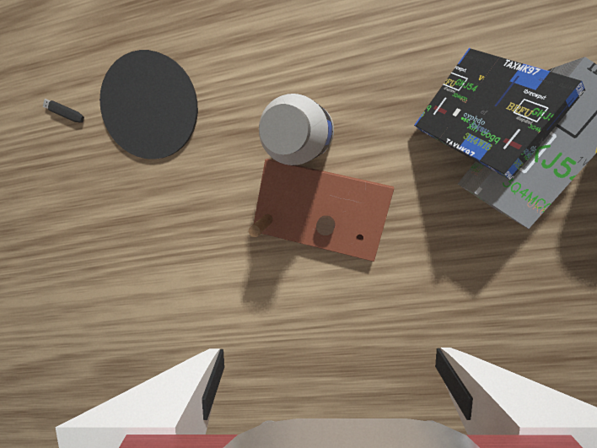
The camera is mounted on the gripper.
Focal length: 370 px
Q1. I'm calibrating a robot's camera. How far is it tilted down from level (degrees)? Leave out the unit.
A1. 74

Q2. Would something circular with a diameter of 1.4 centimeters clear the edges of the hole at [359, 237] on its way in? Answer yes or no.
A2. no

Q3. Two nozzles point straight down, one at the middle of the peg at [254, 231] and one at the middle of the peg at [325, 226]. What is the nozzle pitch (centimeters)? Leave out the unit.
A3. 5.2

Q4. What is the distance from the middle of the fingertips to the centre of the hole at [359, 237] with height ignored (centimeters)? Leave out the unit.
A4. 1.3

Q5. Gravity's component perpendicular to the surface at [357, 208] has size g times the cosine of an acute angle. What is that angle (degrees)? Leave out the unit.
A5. 0

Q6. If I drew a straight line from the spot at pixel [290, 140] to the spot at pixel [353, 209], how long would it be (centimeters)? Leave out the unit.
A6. 11.2

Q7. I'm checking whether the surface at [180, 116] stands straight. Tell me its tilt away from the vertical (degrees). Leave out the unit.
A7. 90

